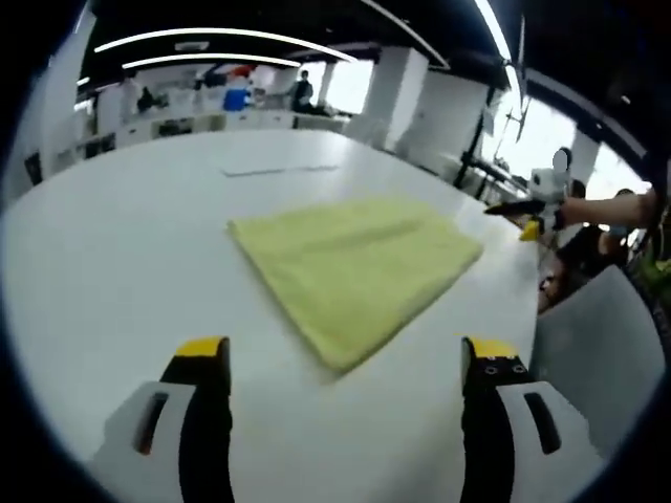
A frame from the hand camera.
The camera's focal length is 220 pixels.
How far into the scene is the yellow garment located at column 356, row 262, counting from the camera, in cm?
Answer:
approx. 26.1 cm
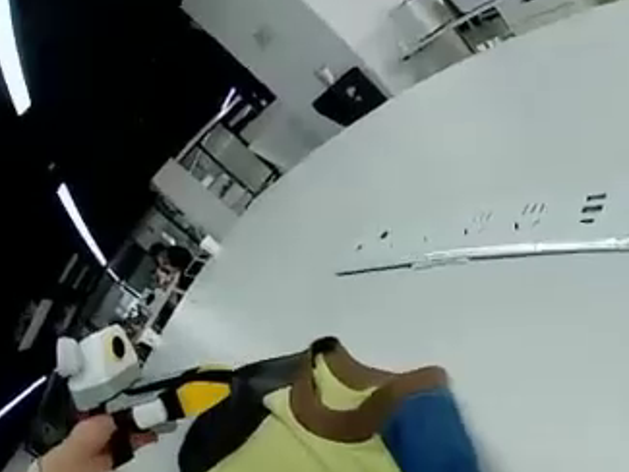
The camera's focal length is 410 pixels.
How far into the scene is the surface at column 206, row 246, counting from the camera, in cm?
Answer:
approx. 172.1 cm
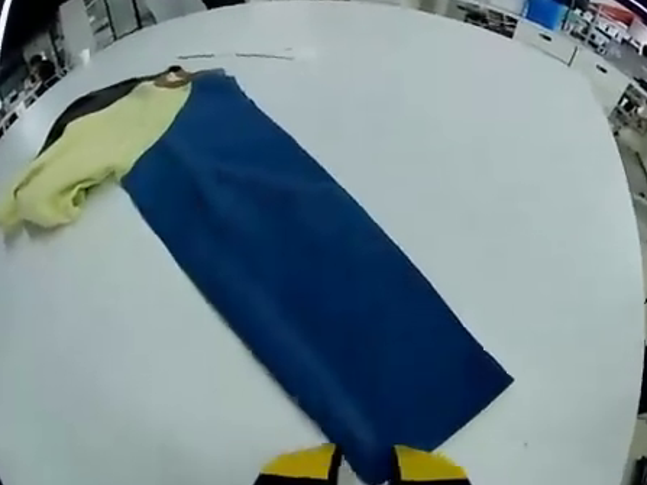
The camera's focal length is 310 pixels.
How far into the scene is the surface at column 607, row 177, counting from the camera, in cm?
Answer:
approx. 22.8 cm
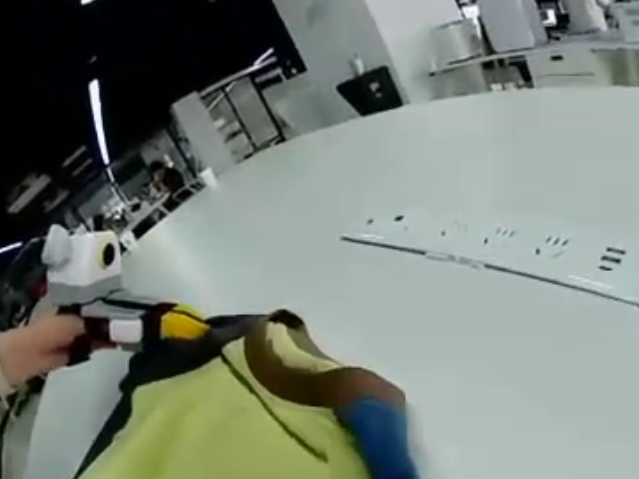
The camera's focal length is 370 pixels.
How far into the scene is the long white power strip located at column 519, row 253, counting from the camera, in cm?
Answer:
approx. 22.2 cm
